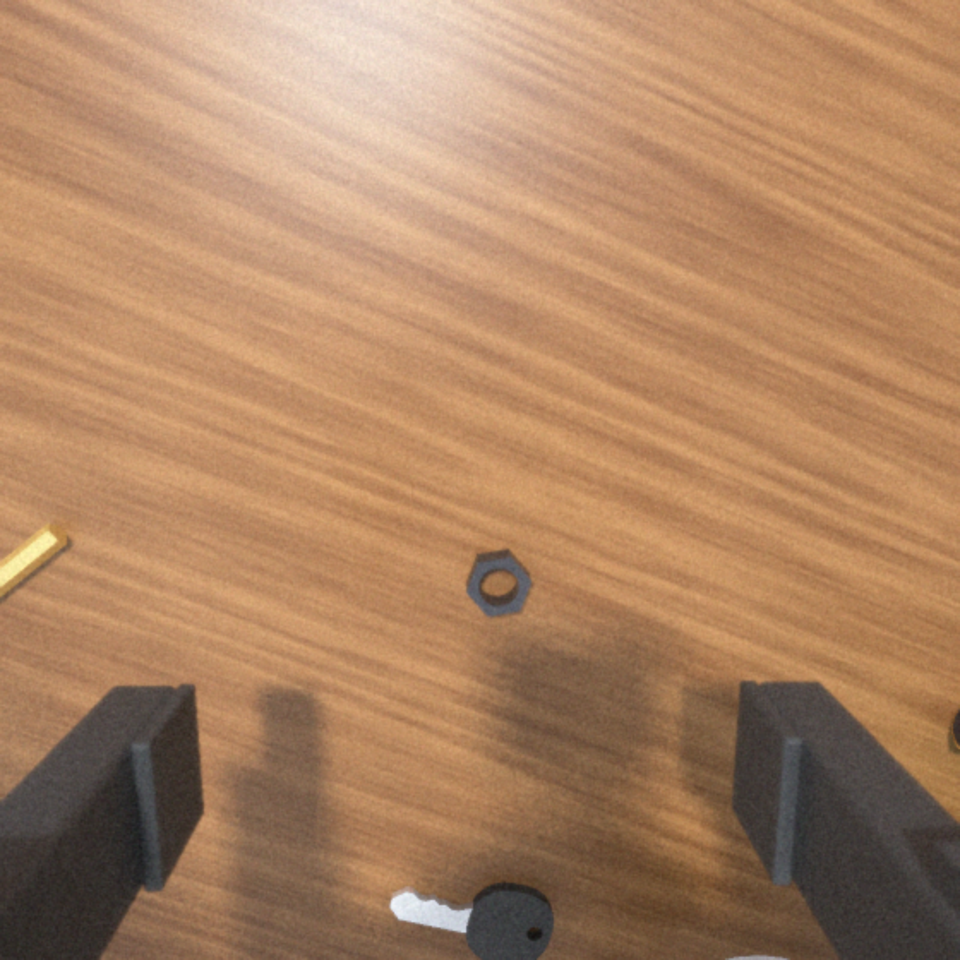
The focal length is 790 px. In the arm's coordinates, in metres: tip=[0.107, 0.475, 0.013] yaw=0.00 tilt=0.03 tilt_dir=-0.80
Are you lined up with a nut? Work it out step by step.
Nut: at (498, 600)
Spot straight below the gripper: (463, 596)
Offset right in the image ~ 0.008 m
Offset up in the image ~ 0.001 m
Image right, in the arm's axes = (cos(yaw), sin(yaw)) = (cos(0.00), sin(0.00)) = (1.000, 0.000)
Image up, in the arm's axes = (-sin(yaw), cos(yaw)) = (0.000, 1.000)
Move = offset right * image right + offset up * image up = 0.008 * (1.000, 0.000) + 0.001 * (0.000, 1.000) = (0.008, 0.001) m
New position = tip + move = (0.107, 0.475) + (0.008, 0.001) = (0.115, 0.476) m
Distance to move = sqrt(0.008**2 + 0.001**2) = 0.008 m
Lined up (within 0.02 m)? 0.008 < 0.02, so yes
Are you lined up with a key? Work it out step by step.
Key: at (487, 919)
Spot straight below the gripper: (463, 596)
Offset right in the image ~ 0.006 m
Offset up in the image ~ -0.084 m
Image right, in the arm's axes = (cos(yaw), sin(yaw)) = (cos(0.00), sin(0.00)) = (1.000, 0.000)
Image up, in the arm's axes = (-sin(yaw), cos(yaw)) = (0.000, 1.000)
Move = offset right * image right + offset up * image up = 0.006 * (1.000, 0.000) + (-0.084) * (0.000, 1.000) = (0.006, -0.084) m
New position = tip + move = (0.107, 0.475) + (0.006, -0.084) = (0.113, 0.391) m
Distance to move = sqrt(0.006**2 + (-0.084)**2) = 0.084 m
Lined up (within 0.02 m)? 0.084 >= 0.02, so no
